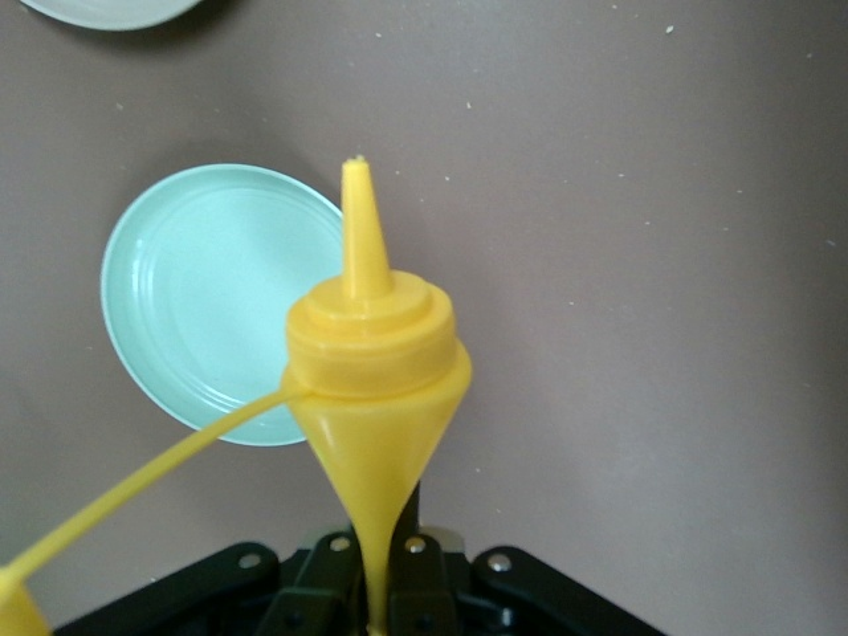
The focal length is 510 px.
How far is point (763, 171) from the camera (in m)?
0.326
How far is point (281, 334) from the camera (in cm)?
37.2
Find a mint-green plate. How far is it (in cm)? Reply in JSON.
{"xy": [216, 251], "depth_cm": 35.4}
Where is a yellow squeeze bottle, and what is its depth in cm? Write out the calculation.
Pixel: (378, 367)
Edge pixels: (298, 421), (469, 360)
Apparent span = √((469 - 298)² + (421 - 360)²) = 182 px
Real span ≈ 4.3 cm
Distance = focal length · real span / apparent span = 510 · 4.3 / 182 = 12.0 cm
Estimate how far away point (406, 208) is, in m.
0.345
